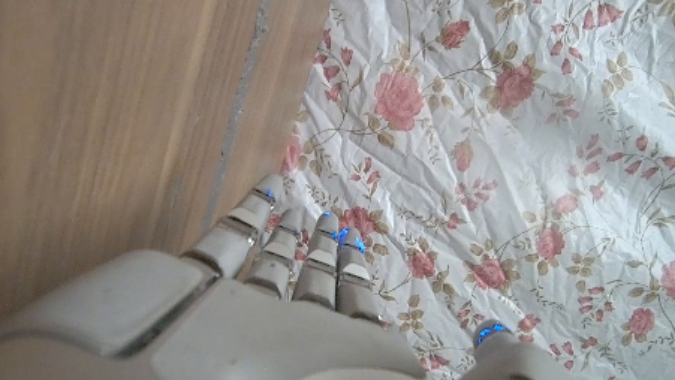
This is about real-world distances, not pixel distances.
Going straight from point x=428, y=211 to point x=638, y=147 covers 332 mm.
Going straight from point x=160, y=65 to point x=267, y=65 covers 161 mm.
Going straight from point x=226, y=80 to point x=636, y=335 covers 738 mm.
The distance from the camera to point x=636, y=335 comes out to 550 mm.
